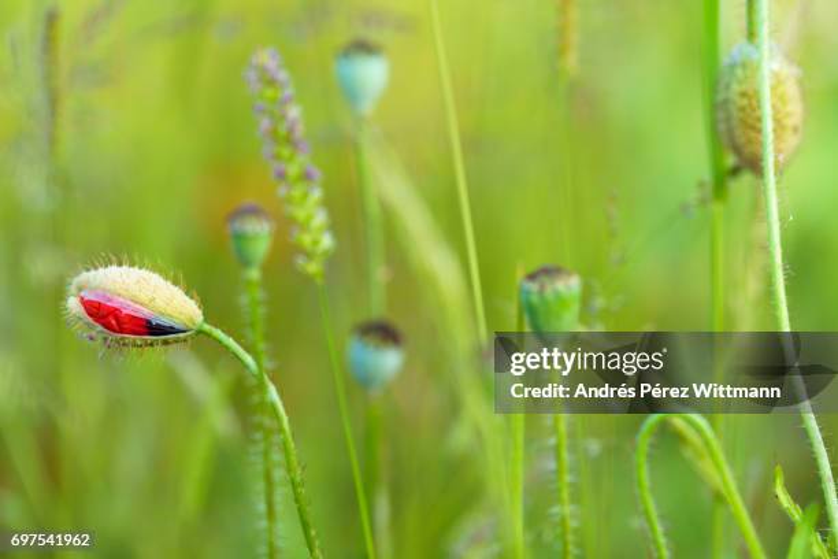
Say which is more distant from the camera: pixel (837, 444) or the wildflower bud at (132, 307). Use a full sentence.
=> Of pixel (837, 444) and the wildflower bud at (132, 307), the one farther from the camera is pixel (837, 444).
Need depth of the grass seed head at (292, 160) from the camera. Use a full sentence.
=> From the lens, the grass seed head at (292, 160) is about 285 mm away.
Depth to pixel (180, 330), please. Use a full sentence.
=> The scene depth at pixel (180, 330) is 264 mm.
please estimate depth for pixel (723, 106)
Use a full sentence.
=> Pixel (723, 106) has a depth from the camera of 305 mm.
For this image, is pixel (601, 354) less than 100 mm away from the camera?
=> no
